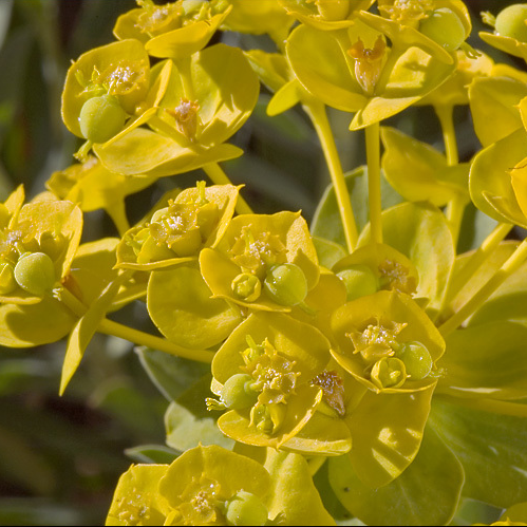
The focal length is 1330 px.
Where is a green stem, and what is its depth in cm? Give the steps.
Pixel: (132, 332)
Edge pixels: (58, 297), (209, 362)
Size in pixels = sqrt((209 - 58)^2 + (362 - 297)^2) = 164 px
Real size: about 1.7 cm
Distance from the camera = focal length * real size / size in pixels = 1330 * 1.7 / 164 = 13.8 cm
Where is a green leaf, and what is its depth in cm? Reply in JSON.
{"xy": [515, 458], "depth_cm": 14.0}
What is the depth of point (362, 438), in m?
0.128
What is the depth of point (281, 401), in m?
0.122
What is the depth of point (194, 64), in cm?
14.5
